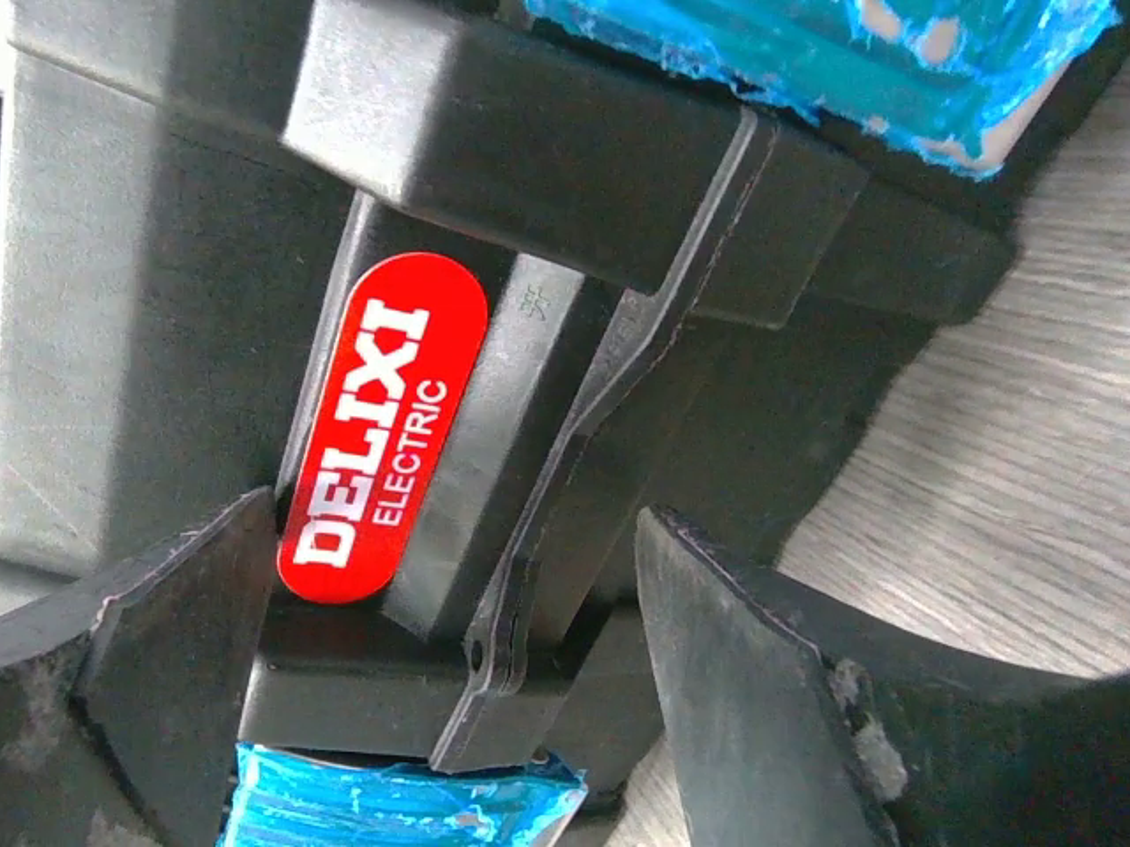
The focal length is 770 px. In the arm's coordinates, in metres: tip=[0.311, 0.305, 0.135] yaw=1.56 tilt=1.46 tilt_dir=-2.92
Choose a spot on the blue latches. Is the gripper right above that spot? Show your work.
Blue latches: at (813, 43)
Where the gripper would land: (454, 512)
Error right in the image ≈ 0.086 m
Error up in the image ≈ 0.042 m
Image right, in the arm's axes = (cos(yaw), sin(yaw)) = (cos(1.56), sin(1.56)) = (0.011, 1.000)
Image up, in the arm's axes = (-sin(yaw), cos(yaw)) = (-1.000, 0.011)
Move = error right * image right + error up * image up = 0.086 * (0.011, 1.000) + 0.042 * (-1.000, 0.011) = (-0.041, 0.086) m
Goal = tip + move = (0.311, 0.305) + (-0.041, 0.086) = (0.270, 0.391) m
Length of the move = sqrt((-0.041)^2 + 0.086^2) = 0.095 m
Lined up (within 0.02 m)? 0.095 >= 0.02, so no
